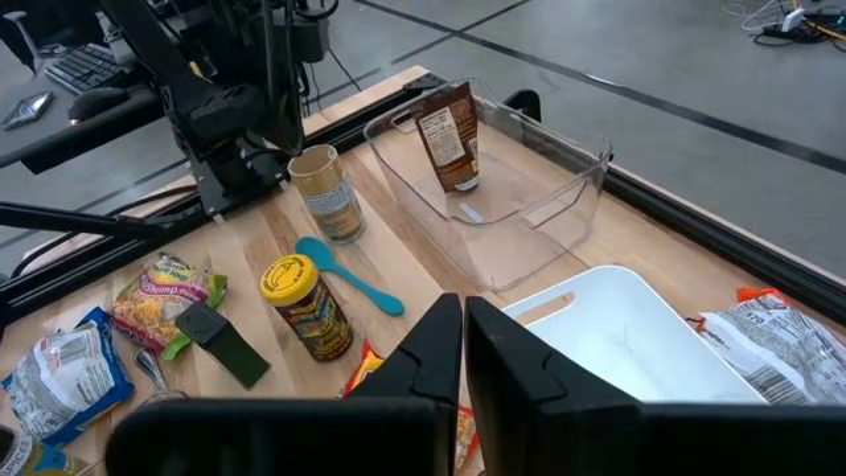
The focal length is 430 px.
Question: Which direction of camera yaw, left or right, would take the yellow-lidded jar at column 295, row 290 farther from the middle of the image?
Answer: right

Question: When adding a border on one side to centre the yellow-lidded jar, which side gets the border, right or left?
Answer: left

